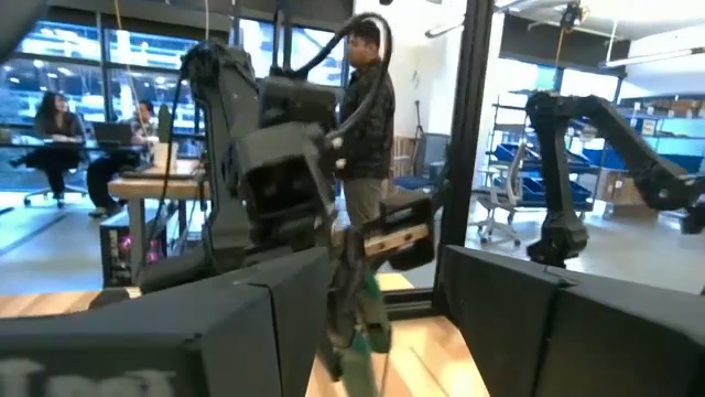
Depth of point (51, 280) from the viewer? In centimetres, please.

228.5 centimetres

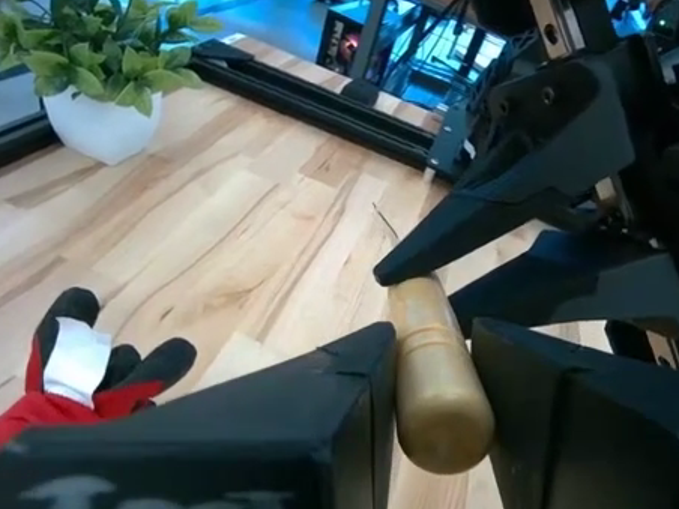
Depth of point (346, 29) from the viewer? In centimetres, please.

232.6 centimetres

